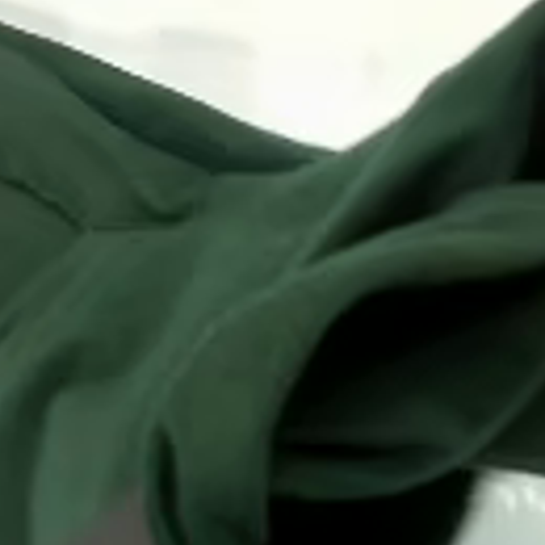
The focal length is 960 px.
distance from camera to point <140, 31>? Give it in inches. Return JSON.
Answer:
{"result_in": 13.7}
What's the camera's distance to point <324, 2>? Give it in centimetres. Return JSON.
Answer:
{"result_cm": 32.0}
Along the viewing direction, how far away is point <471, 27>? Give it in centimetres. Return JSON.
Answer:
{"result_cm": 30.1}
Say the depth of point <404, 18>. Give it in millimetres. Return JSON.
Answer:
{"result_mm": 310}
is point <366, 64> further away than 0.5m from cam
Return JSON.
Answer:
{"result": false}
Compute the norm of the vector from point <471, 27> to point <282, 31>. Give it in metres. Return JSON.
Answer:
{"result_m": 0.063}
